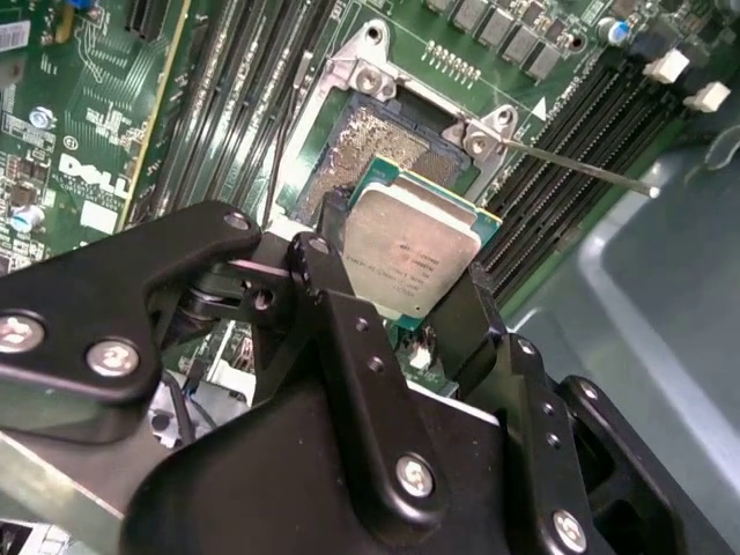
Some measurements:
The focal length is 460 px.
The camera depth at the cpu located at (411, 254) is 0.15 meters.
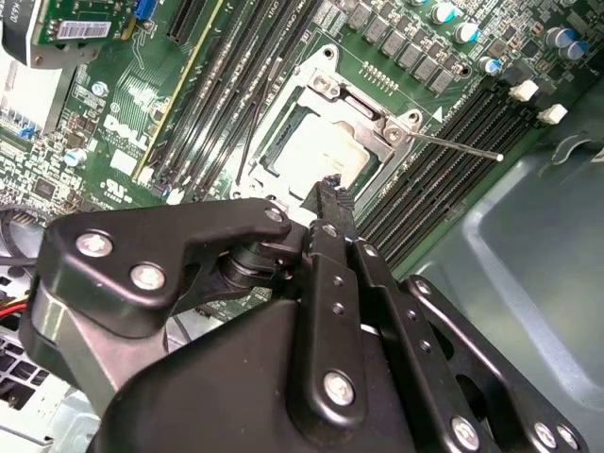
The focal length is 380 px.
The camera depth at the thin silver locking lever located at (452, 145) is 0.16 meters.
